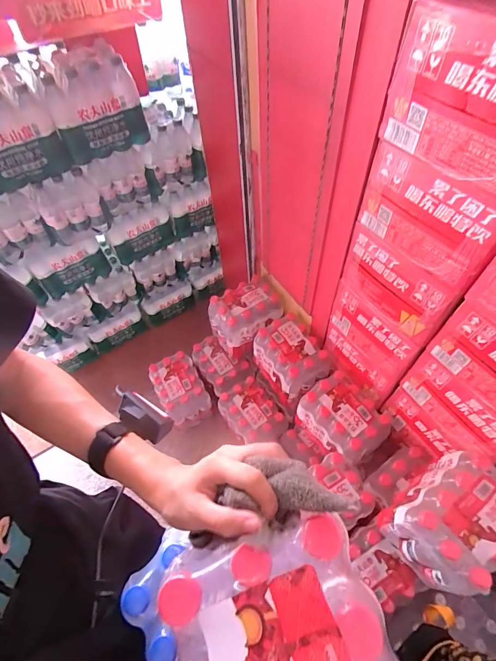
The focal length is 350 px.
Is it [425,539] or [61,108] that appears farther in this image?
[61,108]

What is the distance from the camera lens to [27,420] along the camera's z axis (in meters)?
0.409

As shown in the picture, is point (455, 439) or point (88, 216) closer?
point (455, 439)

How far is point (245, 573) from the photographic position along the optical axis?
0.911ft

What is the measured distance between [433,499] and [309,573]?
61.1 cm

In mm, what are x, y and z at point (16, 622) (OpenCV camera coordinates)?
(-220, 277, 335)

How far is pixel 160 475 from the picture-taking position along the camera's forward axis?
13.99 inches

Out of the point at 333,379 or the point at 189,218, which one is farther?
the point at 189,218

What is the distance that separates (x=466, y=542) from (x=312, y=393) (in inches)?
20.43

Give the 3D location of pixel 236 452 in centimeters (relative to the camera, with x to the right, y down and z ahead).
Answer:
(-1.1, 11.7, 33.7)

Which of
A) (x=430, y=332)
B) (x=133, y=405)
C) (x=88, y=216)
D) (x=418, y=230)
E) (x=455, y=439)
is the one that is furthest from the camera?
(x=88, y=216)

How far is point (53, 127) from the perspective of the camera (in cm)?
94.0

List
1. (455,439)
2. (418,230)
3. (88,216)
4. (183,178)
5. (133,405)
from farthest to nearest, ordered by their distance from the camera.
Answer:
(183,178)
(88,216)
(455,439)
(418,230)
(133,405)

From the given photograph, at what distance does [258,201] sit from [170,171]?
0.353 m

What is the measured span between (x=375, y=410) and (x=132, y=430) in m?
0.847

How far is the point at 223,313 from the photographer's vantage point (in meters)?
1.269

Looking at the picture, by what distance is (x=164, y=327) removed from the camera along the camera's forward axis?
1949 millimetres

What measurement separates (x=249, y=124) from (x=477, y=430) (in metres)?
0.923

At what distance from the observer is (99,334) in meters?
1.609

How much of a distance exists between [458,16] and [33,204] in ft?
3.639

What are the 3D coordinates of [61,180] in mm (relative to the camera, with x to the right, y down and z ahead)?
(-552, -444, 1043)

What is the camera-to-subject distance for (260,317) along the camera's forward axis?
4.357ft

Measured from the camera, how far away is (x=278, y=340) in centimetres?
119.1
